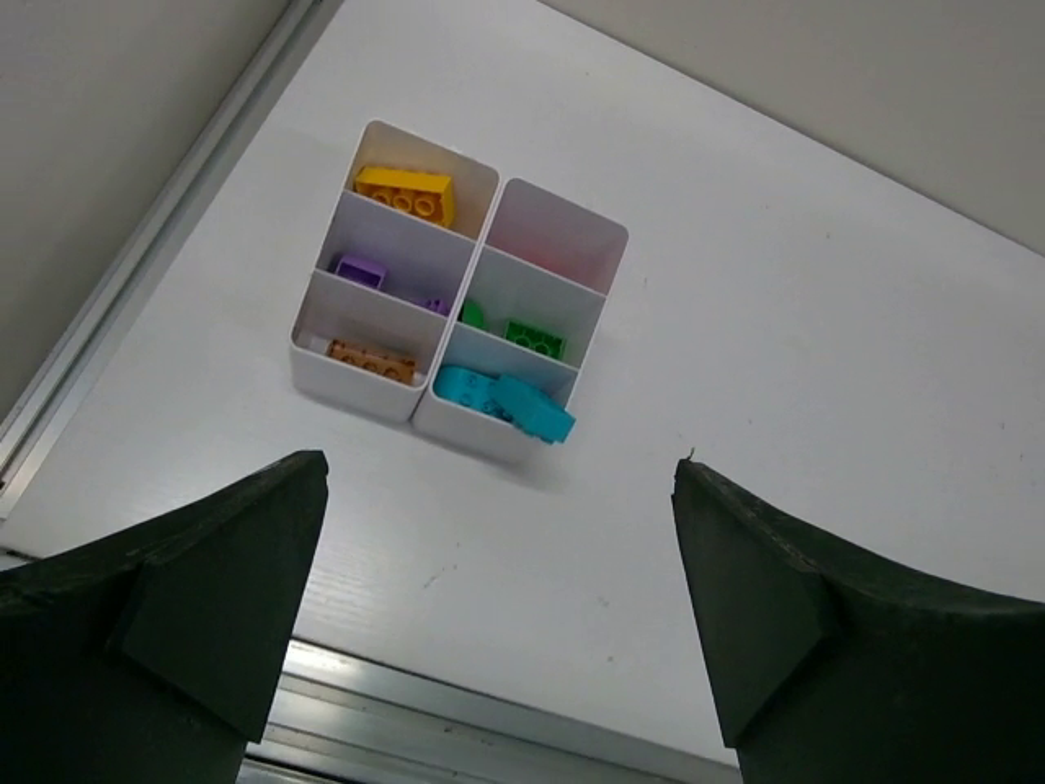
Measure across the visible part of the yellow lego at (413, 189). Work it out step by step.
Actual size ≈ 6.5 cm
Edge pixels: (363, 170), (453, 204)
Size in the image = √((453 - 363)² + (204 - 170)²) = 96 px
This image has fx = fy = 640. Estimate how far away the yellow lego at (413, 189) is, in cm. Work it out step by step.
Depth = focal length · actual size / size in the image = 640 · 6.5 / 96 = 43.3 cm
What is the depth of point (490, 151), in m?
0.610
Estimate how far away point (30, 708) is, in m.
0.063
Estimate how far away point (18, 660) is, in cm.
6.0
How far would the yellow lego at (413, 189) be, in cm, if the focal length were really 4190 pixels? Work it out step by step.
Depth = focal length · actual size / size in the image = 4190 · 6.5 / 96 = 283.7 cm
